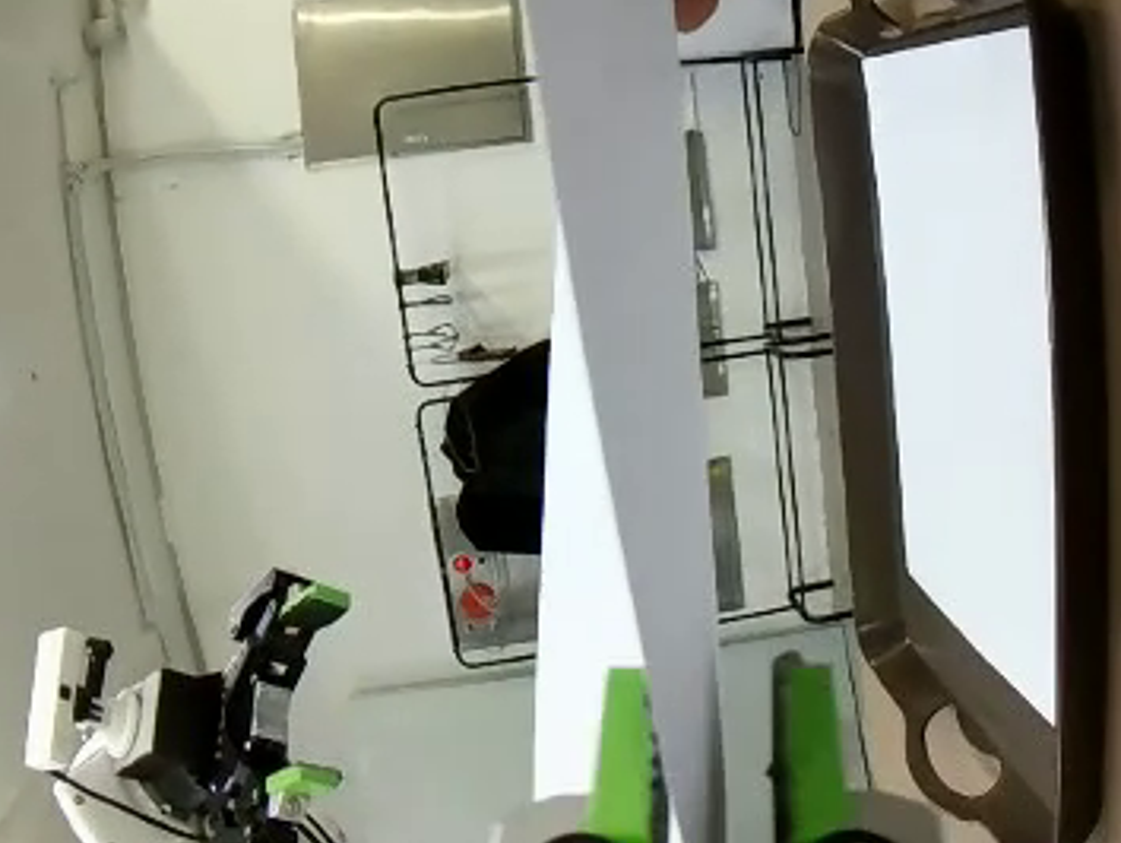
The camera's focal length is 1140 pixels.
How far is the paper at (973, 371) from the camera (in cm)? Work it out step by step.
True span ≈ 29.9 cm
Opposite edges: (946, 42), (999, 670)
Span in the image = √((999 - 946)² + (670 - 42)²) = 630 px
Depth = focal length × true span / span in the image = 1140 × 29.9 / 630 = 54.1 cm
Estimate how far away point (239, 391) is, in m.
4.061
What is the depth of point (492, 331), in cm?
416.3
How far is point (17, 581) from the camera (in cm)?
288.9
